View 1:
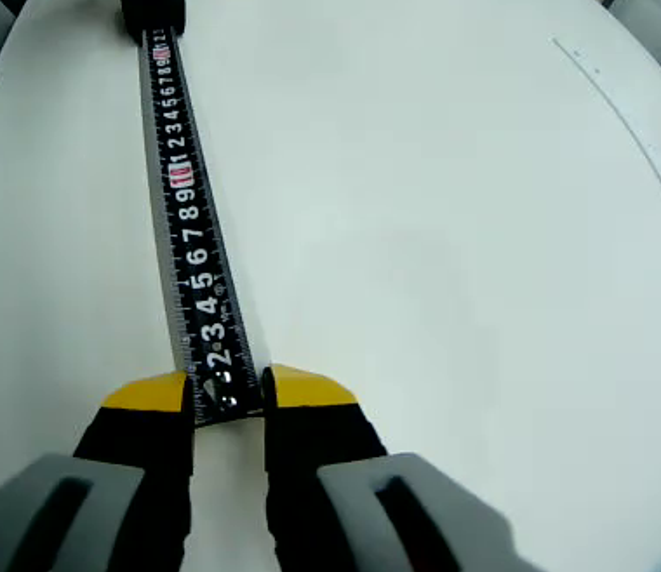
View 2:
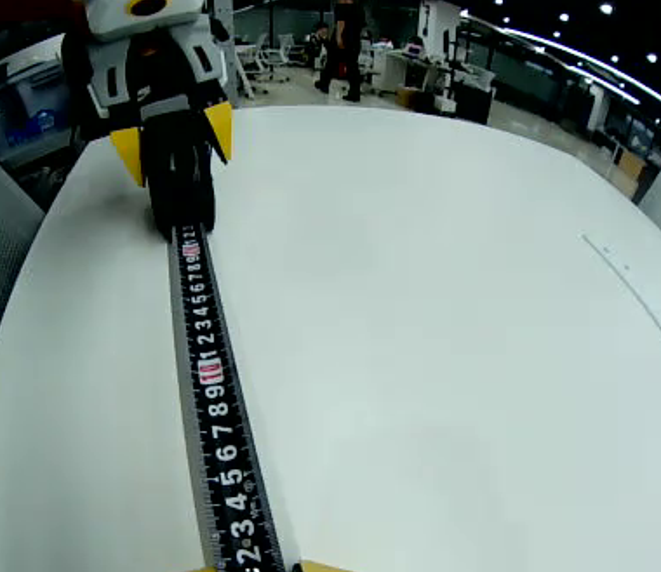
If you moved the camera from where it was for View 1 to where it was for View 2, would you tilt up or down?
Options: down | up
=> up
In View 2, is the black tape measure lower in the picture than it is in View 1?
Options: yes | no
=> yes
